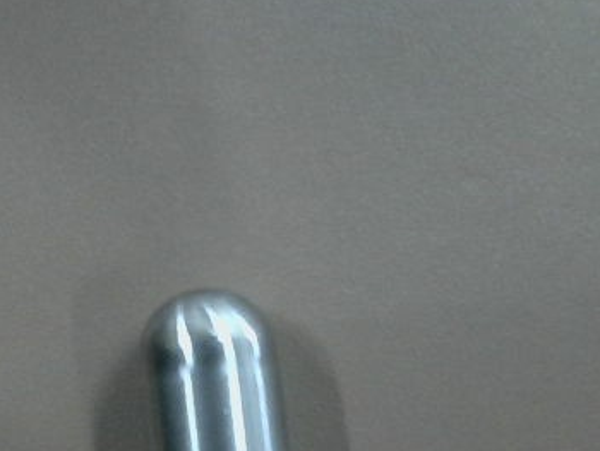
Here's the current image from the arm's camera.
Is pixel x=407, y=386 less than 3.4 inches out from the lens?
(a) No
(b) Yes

(a)

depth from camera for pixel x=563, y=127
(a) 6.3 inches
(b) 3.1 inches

(a)

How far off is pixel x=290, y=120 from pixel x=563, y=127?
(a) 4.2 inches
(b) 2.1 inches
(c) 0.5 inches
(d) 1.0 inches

(b)

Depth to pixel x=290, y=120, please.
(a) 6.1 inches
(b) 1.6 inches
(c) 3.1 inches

(a)

